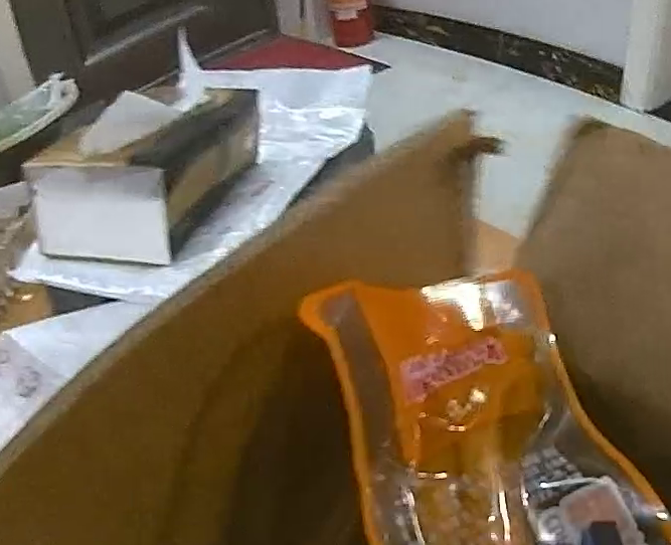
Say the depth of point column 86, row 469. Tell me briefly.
From the lens, point column 86, row 469 is about 0.078m away.

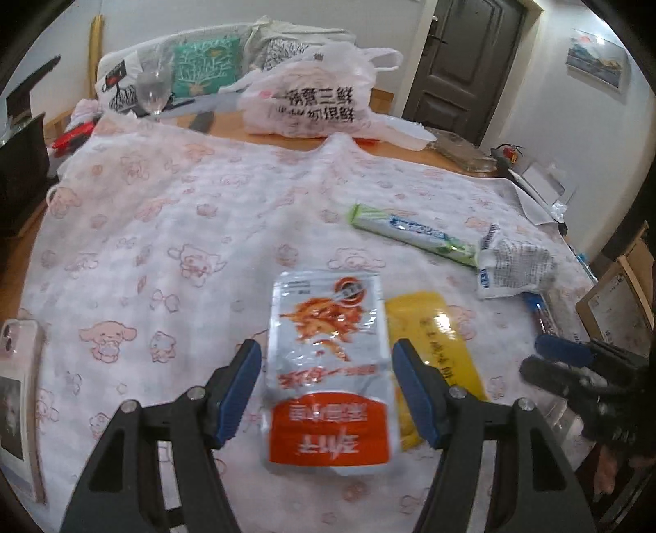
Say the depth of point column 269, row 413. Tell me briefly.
From the lens, point column 269, row 413 is about 0.112m away.

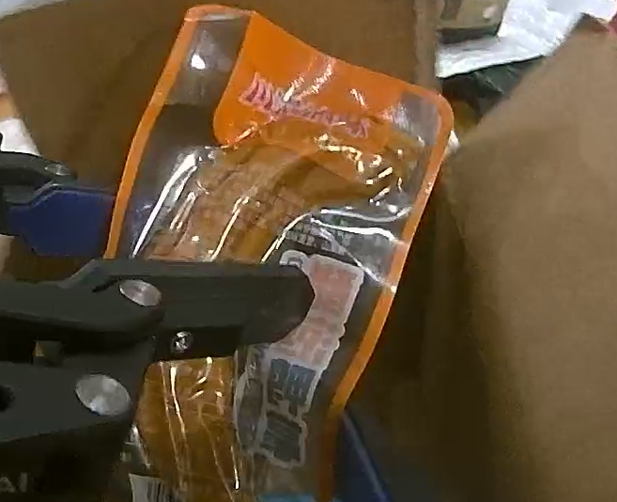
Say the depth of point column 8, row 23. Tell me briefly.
From the lens, point column 8, row 23 is about 0.133m away.

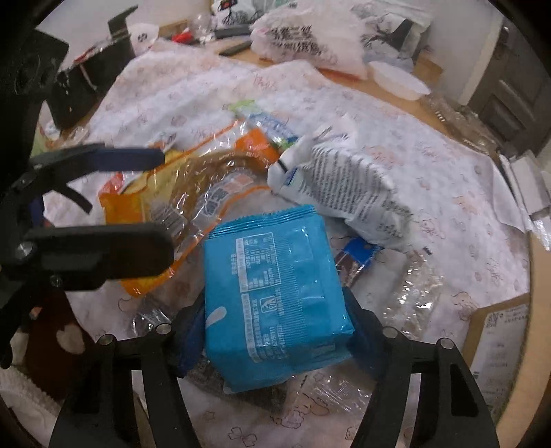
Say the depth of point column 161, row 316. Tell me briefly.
From the lens, point column 161, row 316 is about 0.134m away.

